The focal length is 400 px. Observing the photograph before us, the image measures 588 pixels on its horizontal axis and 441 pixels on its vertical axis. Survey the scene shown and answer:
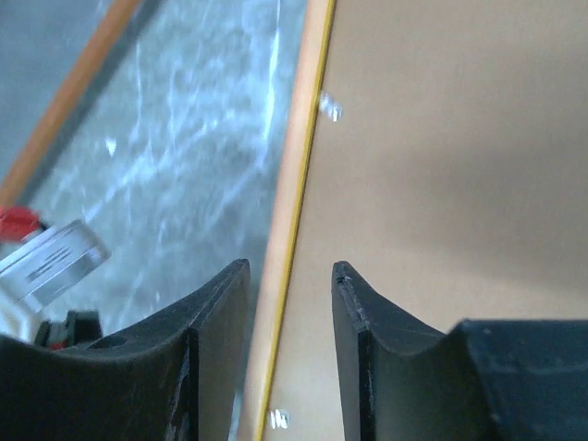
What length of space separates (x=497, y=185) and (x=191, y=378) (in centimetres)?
20.2

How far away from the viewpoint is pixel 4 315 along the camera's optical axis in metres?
0.184

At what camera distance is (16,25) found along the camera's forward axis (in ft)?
1.267

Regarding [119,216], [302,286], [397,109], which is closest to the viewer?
[397,109]

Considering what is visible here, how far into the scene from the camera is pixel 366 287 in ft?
0.360

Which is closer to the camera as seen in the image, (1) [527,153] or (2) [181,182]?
(1) [527,153]

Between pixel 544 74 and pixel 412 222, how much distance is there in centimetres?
10.7

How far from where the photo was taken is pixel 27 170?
36.4cm

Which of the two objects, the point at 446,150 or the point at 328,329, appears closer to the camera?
the point at 446,150

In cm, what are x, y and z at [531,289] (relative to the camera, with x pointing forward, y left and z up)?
(21.0, -12.7, -3.7)

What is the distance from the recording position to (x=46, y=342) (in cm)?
19.2

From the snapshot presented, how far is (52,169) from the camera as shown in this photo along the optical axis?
14.79 inches

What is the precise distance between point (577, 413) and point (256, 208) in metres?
0.265

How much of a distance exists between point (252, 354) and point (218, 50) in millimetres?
227

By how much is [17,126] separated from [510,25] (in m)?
0.420

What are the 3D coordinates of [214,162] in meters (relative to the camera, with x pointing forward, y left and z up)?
(0.305, 0.060, 0.044)

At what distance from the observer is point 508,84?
21.9 centimetres

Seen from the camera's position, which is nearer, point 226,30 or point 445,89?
point 445,89

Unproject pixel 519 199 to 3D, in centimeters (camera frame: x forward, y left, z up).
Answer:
(21.4, -12.3, 1.2)

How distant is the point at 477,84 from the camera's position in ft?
0.739

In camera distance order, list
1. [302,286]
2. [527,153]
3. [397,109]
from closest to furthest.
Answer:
1. [527,153]
2. [397,109]
3. [302,286]

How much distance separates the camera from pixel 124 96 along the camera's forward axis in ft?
1.130

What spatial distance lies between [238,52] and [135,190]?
0.457 ft
